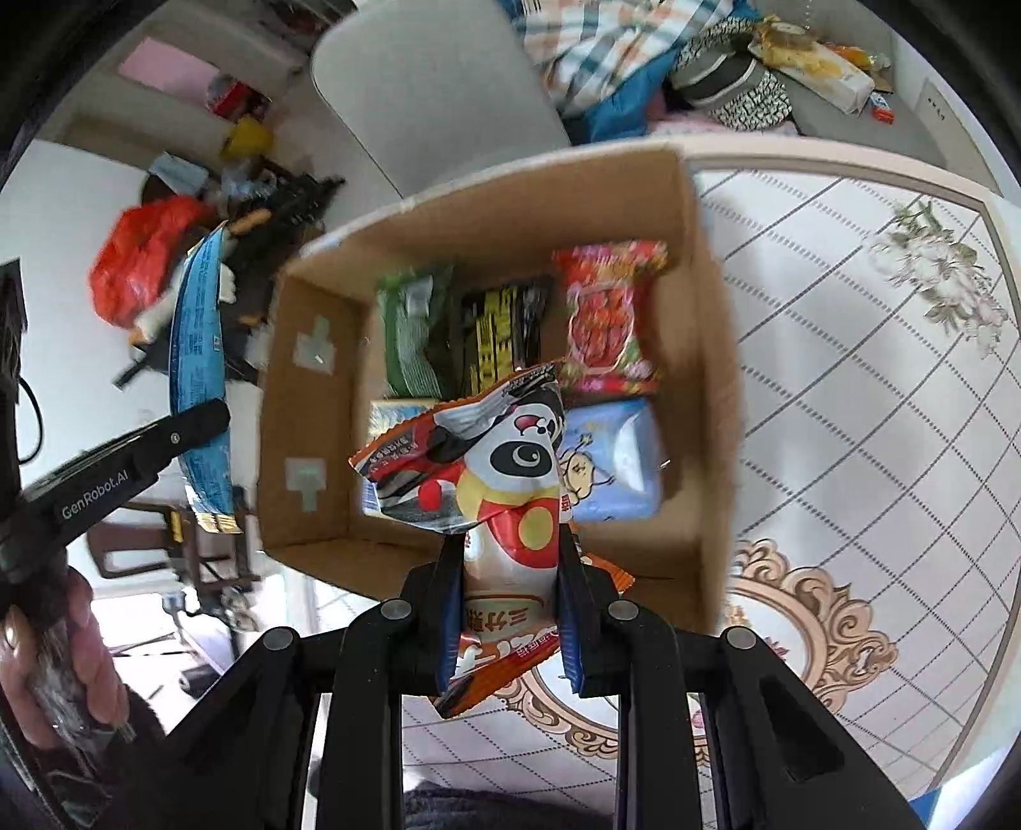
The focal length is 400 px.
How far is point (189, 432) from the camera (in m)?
0.157
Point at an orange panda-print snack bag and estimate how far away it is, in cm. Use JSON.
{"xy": [491, 466], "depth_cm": 10.8}
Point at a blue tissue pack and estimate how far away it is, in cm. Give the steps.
Position in the image: (612, 459)
Edges: (602, 402), (618, 520)
Apparent size = sqrt((618 - 602)^2 + (520 - 402)^2) = 119 px
Actual size ≈ 7.2 cm
Depth = focal length * actual size / apparent size = 400 * 7.2 / 119 = 24.2 cm
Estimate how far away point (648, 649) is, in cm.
6.7
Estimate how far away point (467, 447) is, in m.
0.111
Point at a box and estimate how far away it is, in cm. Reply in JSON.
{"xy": [307, 344], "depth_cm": 32.6}
